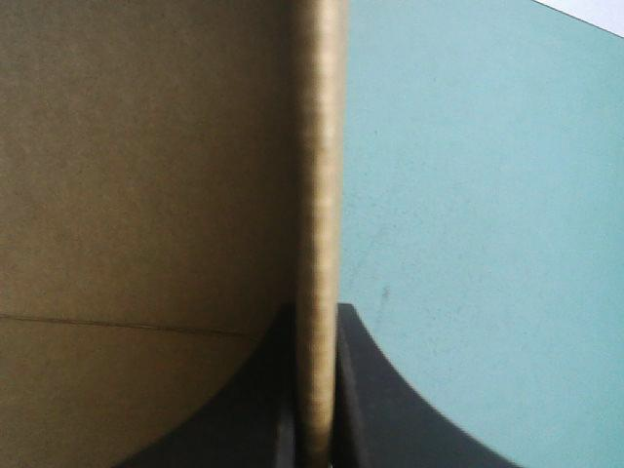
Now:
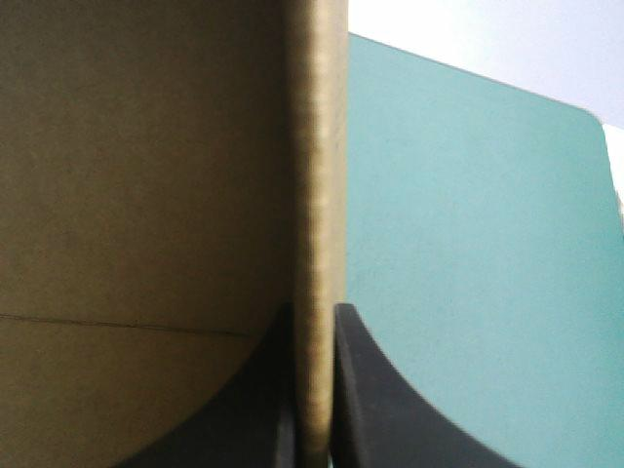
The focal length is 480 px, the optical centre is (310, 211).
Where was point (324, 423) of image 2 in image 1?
moved
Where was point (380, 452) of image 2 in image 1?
on the gripper
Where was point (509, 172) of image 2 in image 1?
[574, 125]
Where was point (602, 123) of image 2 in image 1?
out of view
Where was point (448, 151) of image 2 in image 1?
[505, 97]
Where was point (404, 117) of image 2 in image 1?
[458, 55]
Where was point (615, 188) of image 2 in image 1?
out of view
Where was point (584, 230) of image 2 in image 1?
out of view
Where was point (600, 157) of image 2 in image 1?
out of view
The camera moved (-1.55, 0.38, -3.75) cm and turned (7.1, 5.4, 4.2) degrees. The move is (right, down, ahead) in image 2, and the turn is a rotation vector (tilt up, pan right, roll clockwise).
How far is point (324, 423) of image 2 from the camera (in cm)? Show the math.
Match in image 1: it moved, so can't triangulate
Depth by eye ≈ 8.7 cm
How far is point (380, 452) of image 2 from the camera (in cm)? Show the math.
Match in image 1: it moves with the camera, so can't triangulate
Depth by eye ≈ 6.2 cm
